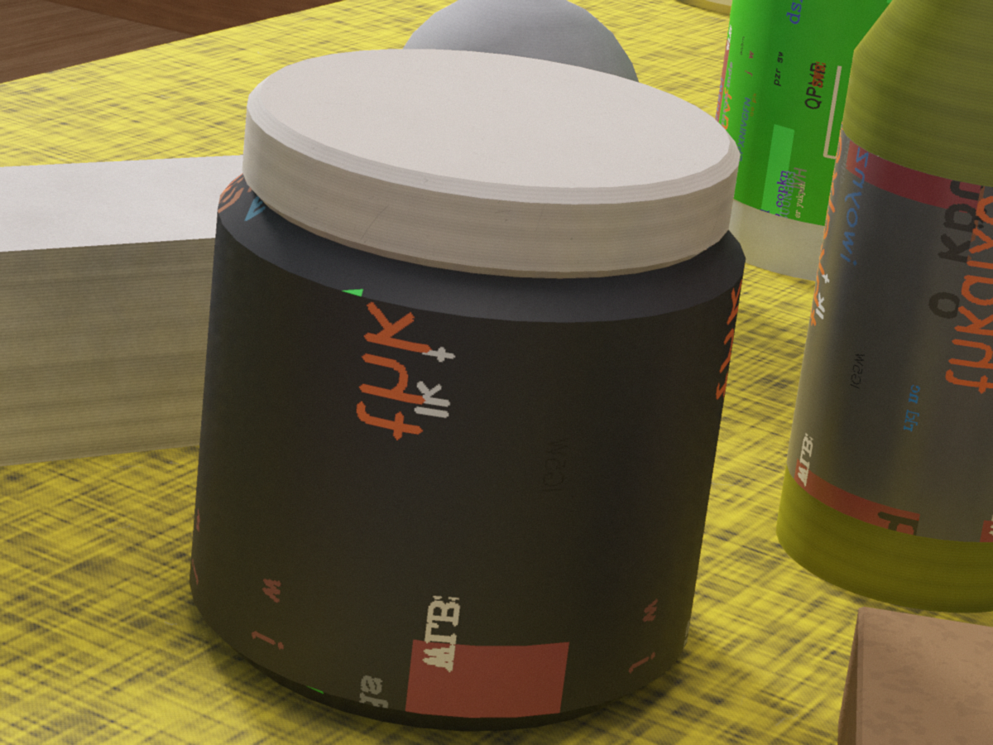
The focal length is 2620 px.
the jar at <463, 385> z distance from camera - 41 centimetres
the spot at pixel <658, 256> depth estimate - 41 centimetres
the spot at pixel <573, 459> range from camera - 42 centimetres
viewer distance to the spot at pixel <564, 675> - 43 centimetres
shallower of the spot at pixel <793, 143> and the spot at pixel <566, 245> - the spot at pixel <566, 245>
